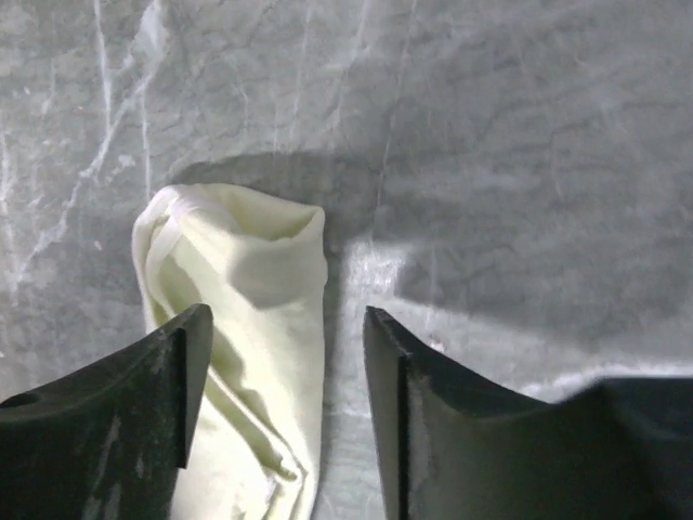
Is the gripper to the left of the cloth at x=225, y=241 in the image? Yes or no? no
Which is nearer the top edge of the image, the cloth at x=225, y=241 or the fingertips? the cloth at x=225, y=241
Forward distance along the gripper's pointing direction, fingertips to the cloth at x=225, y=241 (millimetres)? around 25 mm
